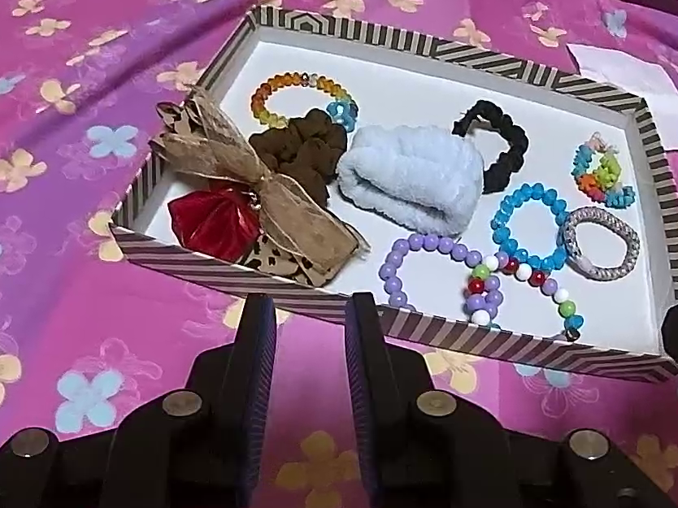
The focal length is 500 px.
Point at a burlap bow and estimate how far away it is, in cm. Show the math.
Position in the image: (215, 153)
Edges: (160, 105), (340, 267)
Apparent size = √((340 - 160)² + (267 - 105)²) = 242 px
True size ≈ 13.1 cm
Distance = focal length · true size / apparent size = 500 · 13.1 / 242 = 27.1 cm
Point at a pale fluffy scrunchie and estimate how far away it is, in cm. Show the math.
Position in the image: (418, 175)
Edges: (349, 146), (477, 202)
Apparent size = √((477 - 349)² + (202 - 146)²) = 140 px
True size ≈ 8.0 cm
Distance = focal length · true size / apparent size = 500 · 8.0 / 140 = 28.6 cm
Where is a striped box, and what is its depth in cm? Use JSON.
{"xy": [463, 336], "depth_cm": 22.6}
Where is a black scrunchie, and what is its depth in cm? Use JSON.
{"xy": [499, 175], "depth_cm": 31.3}
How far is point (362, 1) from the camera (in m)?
0.444
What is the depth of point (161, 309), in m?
0.256
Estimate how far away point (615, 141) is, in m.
0.352
